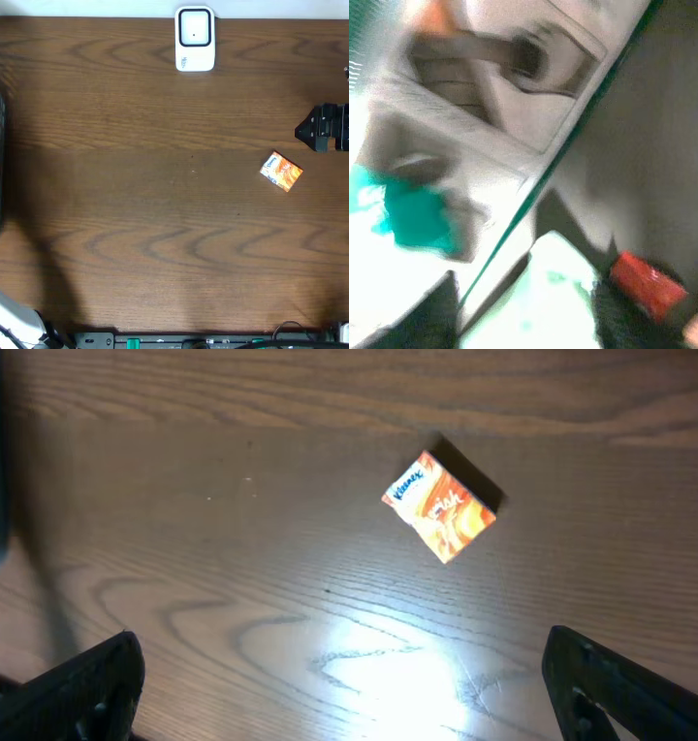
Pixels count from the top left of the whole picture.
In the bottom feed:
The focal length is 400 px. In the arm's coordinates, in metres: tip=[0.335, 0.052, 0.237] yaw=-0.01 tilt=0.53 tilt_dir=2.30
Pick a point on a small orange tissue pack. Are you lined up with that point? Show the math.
Small orange tissue pack: pixel (440, 506)
Going straight down, the gripper lands at: (443, 555)
Offset right in the picture ≈ -0.002 m
Offset up in the picture ≈ 0.037 m
Picture right, in the arm's axes = (cos(yaw), sin(yaw)) = (cos(-0.01), sin(-0.01)) = (1.000, -0.010)
Picture up, in the arm's axes = (-sin(yaw), cos(yaw)) = (0.010, 1.000)
Move = offset right × picture right + offset up × picture up = -0.002 × (1.000, -0.010) + 0.037 × (0.010, 1.000) = (-0.002, 0.037) m
New position = tip + move = (0.335, 0.052) + (-0.002, 0.037) = (0.333, 0.089) m
Distance to move = √((-0.002)² + 0.037²) = 0.037 m
Lined up (within 0.02 m)? 0.037 ≥ 0.02, so no
